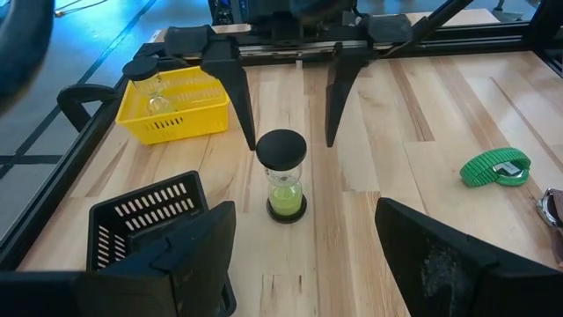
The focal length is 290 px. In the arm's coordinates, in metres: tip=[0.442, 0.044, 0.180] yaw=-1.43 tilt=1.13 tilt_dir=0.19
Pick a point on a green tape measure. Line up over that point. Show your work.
Green tape measure: pixel (495, 167)
Going straight down, the gripper lands: below the picture
Gap right in the picture ~ 0.214 m
Gap up in the picture ~ 0.157 m
Picture right, in the arm's axes = (cos(yaw), sin(yaw)) = (cos(-1.43), sin(-1.43)) = (0.140, -0.990)
Picture up, in the arm's axes = (-sin(yaw), cos(yaw)) = (0.990, 0.140)
Move = gap right * picture right + gap up * picture up = 0.214 * (0.140, -0.990) + 0.157 * (0.990, 0.140) = (0.185, -0.190) m
Target = tip + move = (0.442, 0.044) + (0.185, -0.190) = (0.627, -0.146) m
Length of the move = sqrt(0.185**2 + (-0.190)**2) = 0.265 m
Lined up already (within 0.02 m)? 0.265 >= 0.02, so no
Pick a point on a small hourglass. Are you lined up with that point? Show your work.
Small hourglass: pixel (286, 180)
Going straight down, the gripper lands: below the picture
Gap right in the picture ~ -0.020 m
Gap up in the picture ~ 0.110 m
Picture right, in the arm's axes = (cos(yaw), sin(yaw)) = (cos(-1.43), sin(-1.43)) = (0.140, -0.990)
Picture up, in the arm's axes = (-sin(yaw), cos(yaw)) = (0.990, 0.140)
Move = gap right * picture right + gap up * picture up = -0.020 * (0.140, -0.990) + 0.110 * (0.990, 0.140) = (0.106, 0.035) m
Target = tip + move = (0.442, 0.044) + (0.106, 0.035) = (0.548, 0.079) m
Length of the move = sqrt(0.106**2 + 0.035**2) = 0.112 m
Lined up (within 0.02 m)? 0.112 >= 0.02, so no
